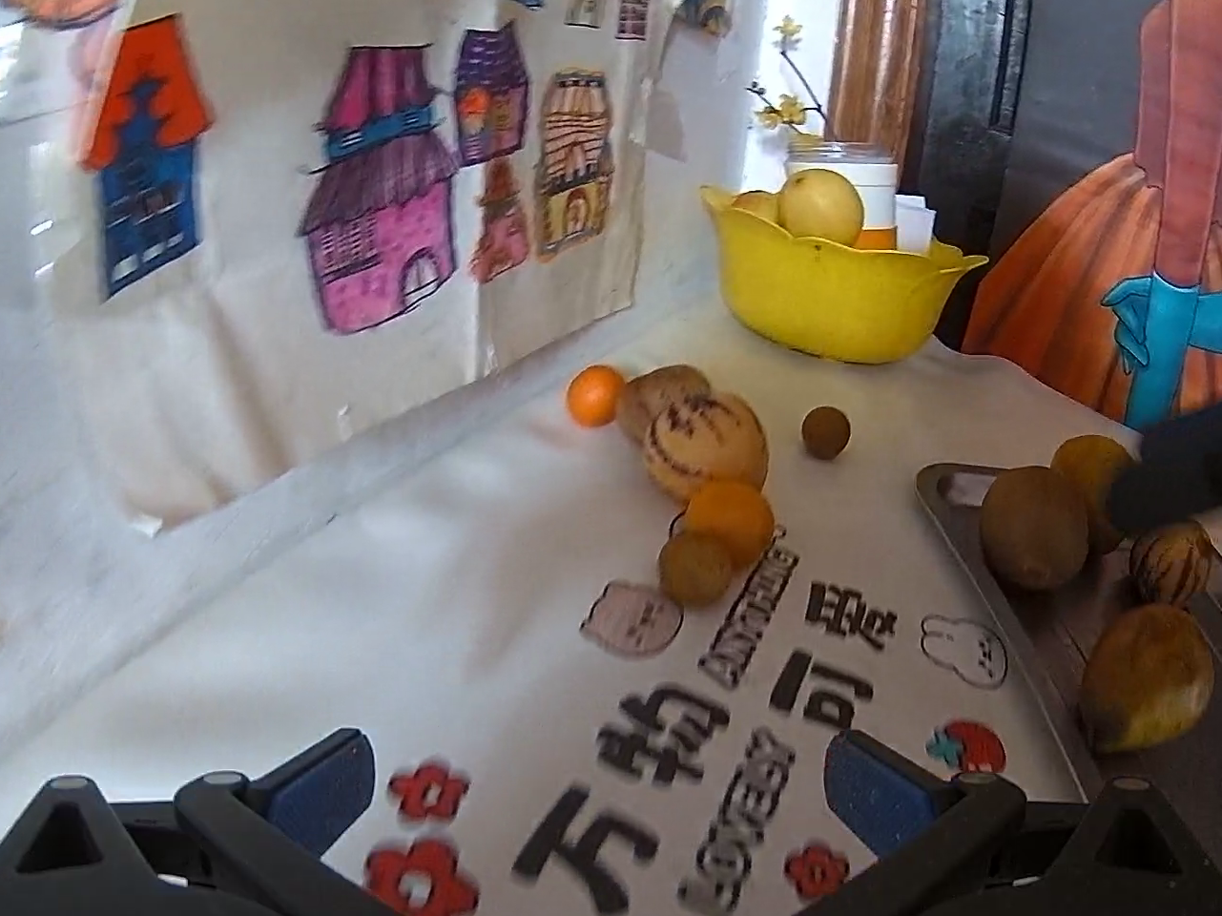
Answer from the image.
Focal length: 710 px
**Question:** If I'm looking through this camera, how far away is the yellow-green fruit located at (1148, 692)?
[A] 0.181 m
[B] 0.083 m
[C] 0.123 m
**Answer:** A

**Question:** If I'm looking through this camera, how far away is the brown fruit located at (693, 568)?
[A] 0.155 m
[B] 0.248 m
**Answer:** B

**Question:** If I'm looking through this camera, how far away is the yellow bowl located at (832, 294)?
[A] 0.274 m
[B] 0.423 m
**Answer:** B

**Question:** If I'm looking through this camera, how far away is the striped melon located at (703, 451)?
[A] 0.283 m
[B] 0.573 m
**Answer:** A

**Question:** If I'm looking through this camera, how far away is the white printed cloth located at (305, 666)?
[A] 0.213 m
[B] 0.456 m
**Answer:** A

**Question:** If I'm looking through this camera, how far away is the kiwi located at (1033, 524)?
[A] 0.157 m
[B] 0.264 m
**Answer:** B

